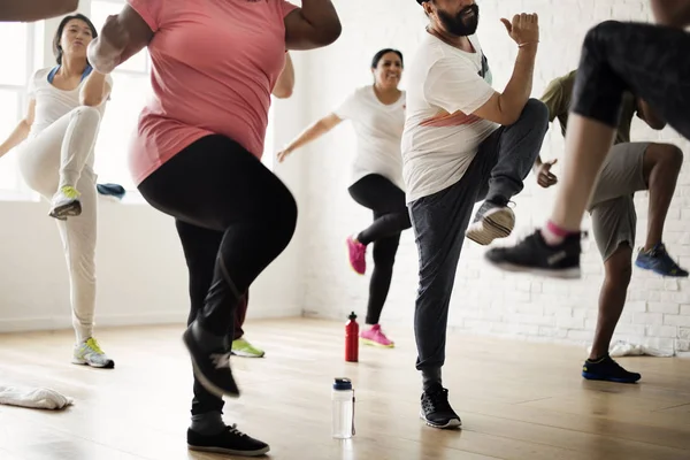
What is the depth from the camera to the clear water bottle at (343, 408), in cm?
279.9
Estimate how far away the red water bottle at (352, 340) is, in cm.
474.2
